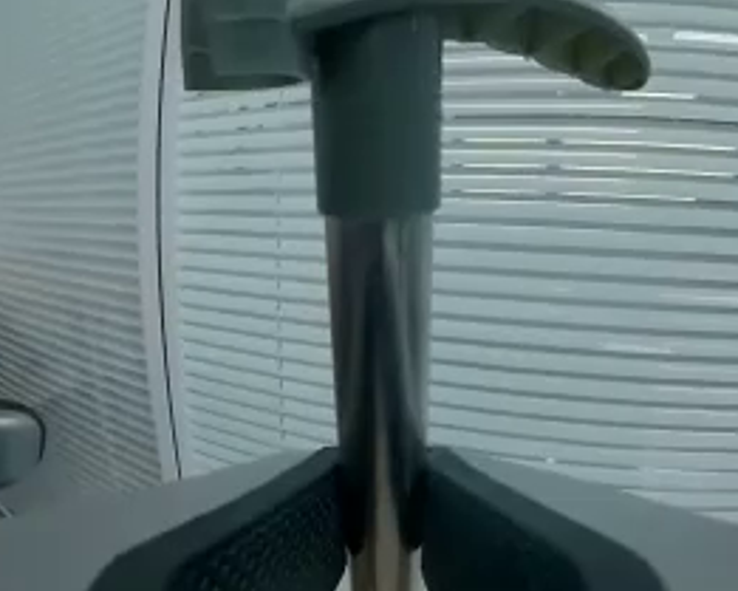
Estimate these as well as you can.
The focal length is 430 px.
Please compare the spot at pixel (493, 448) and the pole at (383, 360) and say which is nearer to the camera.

the pole at (383, 360)

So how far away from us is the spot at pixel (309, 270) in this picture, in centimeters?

42.2 cm

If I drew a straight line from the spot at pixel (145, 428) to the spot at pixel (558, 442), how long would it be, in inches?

20.9 in

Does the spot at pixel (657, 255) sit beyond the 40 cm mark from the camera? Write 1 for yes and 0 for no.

0

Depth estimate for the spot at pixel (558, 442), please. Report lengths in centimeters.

37.0 cm

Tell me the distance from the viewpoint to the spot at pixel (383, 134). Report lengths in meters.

0.066 m

